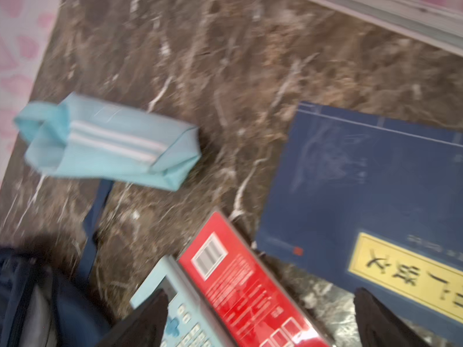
If this photo were flipped horizontally, which side of the red packet near (261, 316) would the blue book appear on, right or left?
Answer:
left
If x runs from the photo's left edge rightward, is the blue book's x minus the red packet near (261, 316)'s x positive?
Answer:
yes
Would the blue book have a bigger row number than the barcode in an image array where row 0 is the top?
Answer:
no
